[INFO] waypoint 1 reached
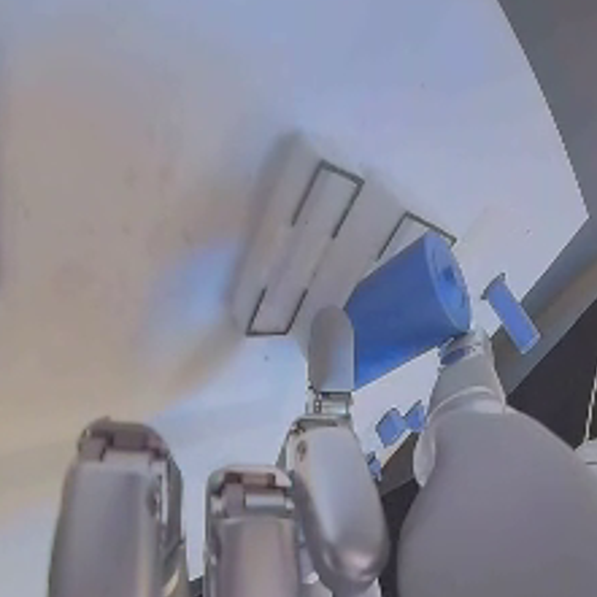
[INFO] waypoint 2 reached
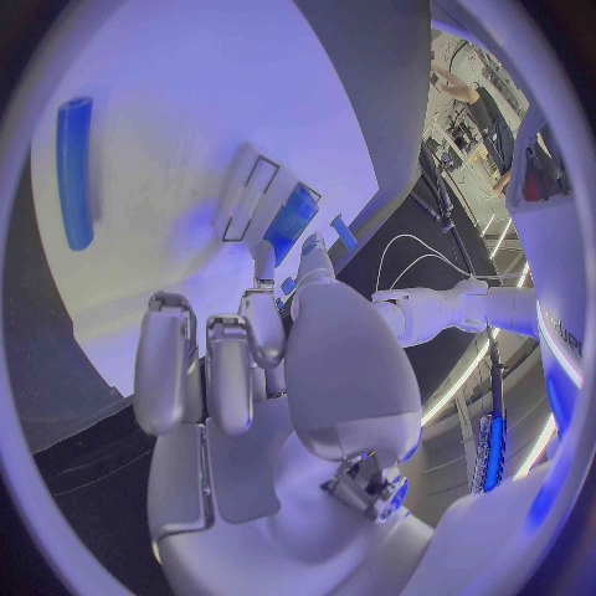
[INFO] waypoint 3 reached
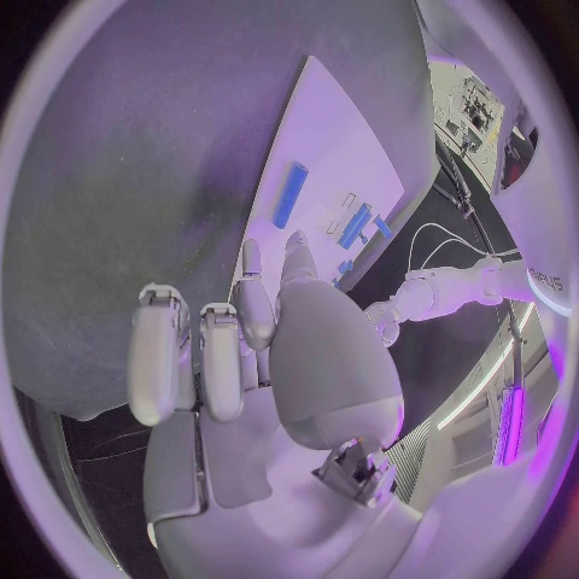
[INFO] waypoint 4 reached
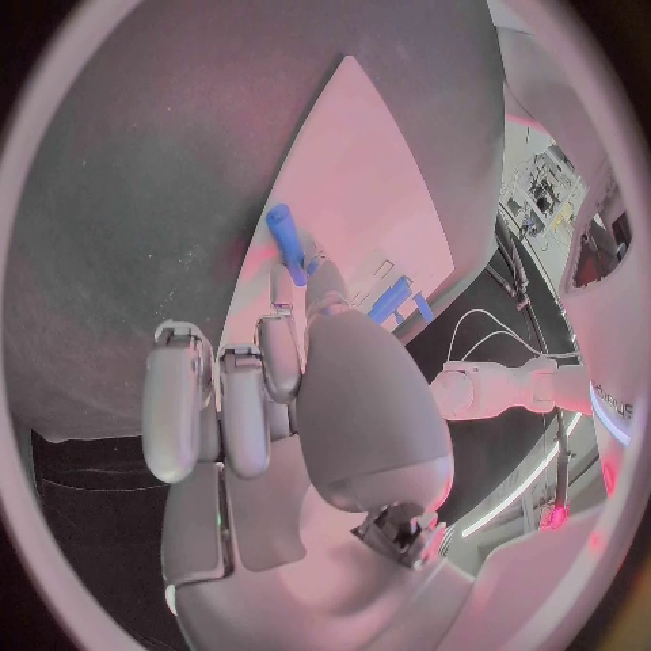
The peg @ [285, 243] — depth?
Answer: 10.6 cm
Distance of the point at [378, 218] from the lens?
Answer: 13.5 cm
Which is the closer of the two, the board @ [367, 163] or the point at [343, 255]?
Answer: the board @ [367, 163]
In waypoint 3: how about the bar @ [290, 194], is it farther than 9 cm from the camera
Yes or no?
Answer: yes
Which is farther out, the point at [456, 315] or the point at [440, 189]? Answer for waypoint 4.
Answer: the point at [456, 315]
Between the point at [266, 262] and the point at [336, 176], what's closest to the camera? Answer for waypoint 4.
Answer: the point at [336, 176]
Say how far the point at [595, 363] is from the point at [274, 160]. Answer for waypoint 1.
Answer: 71.0 cm
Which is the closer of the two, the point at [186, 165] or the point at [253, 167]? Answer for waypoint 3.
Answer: the point at [186, 165]
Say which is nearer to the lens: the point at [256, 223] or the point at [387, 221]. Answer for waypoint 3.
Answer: the point at [256, 223]
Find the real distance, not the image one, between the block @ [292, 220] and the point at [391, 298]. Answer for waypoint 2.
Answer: 33.7 cm
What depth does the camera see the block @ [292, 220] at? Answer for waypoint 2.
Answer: 12.2 cm
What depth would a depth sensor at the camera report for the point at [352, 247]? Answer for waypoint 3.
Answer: 35.1 cm
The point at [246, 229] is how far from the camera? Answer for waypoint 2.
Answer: 11.8 cm
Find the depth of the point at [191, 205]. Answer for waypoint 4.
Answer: 7.2 cm
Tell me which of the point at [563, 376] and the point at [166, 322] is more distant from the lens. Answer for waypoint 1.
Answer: the point at [563, 376]
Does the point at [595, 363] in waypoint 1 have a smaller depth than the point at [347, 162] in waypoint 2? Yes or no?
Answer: no
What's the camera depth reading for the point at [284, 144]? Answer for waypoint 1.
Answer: 10.7 cm
